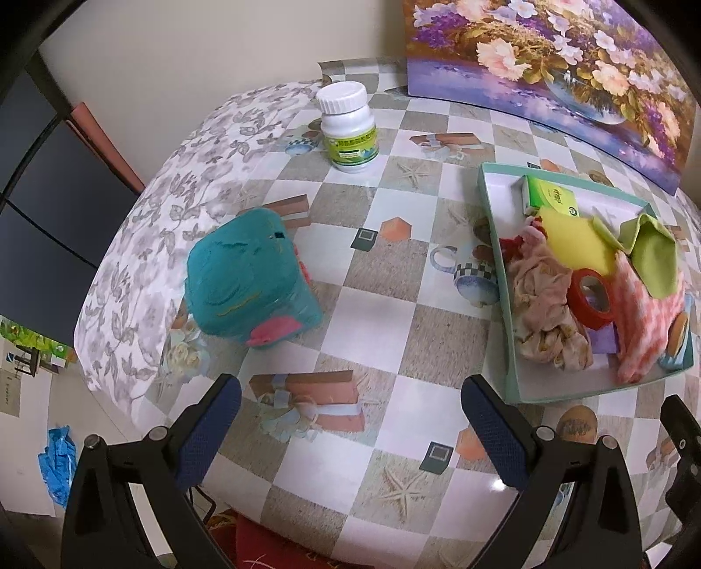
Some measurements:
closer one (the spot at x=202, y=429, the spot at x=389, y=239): spot at x=202, y=429
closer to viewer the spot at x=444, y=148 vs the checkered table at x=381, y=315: checkered table at x=381, y=315
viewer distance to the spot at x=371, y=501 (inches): 7
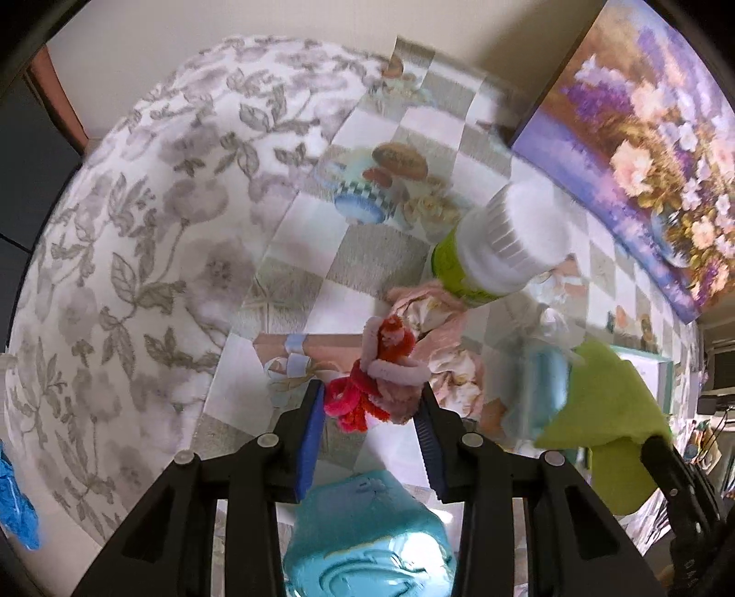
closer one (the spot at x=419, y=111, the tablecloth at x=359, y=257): tablecloth at x=359, y=257
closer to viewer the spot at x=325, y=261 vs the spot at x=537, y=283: spot at x=325, y=261
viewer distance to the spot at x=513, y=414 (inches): 8
